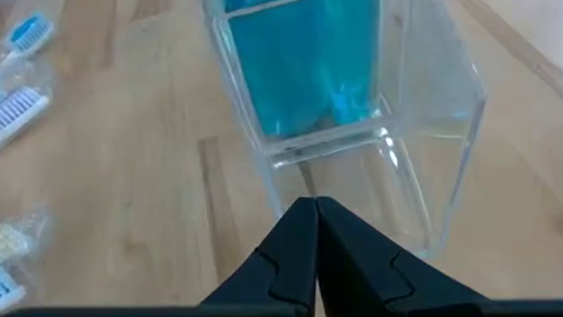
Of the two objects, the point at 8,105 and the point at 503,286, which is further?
the point at 8,105

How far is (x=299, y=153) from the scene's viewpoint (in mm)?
195

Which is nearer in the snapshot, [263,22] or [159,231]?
[263,22]

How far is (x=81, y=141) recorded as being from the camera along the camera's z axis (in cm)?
22.4

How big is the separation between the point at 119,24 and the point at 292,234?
0.260 m

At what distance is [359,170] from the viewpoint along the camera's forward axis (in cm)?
18.9

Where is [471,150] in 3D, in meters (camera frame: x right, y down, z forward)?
(0.083, -0.004, 0.184)

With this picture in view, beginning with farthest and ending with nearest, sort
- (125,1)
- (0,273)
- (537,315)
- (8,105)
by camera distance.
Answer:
(125,1) > (8,105) > (0,273) > (537,315)

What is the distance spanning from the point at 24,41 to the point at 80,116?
8.9 centimetres

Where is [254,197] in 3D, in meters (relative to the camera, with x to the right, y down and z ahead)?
(-0.012, 0.017, 0.189)

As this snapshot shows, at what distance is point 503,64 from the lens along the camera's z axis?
0.215 metres

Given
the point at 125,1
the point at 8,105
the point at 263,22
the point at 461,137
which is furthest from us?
the point at 125,1

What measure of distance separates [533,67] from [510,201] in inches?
3.25

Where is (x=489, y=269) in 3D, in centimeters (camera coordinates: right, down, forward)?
(7.6, 4.1, 15.6)

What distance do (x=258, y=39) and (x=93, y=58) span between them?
169 millimetres

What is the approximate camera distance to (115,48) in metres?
0.271

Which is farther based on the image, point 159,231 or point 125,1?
point 125,1

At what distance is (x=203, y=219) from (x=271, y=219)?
30mm

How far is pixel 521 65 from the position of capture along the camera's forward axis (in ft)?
0.699

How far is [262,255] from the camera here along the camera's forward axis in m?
0.074

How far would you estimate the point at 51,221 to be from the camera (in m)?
0.197

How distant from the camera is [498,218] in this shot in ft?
0.550

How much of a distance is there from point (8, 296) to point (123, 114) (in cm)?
10.5
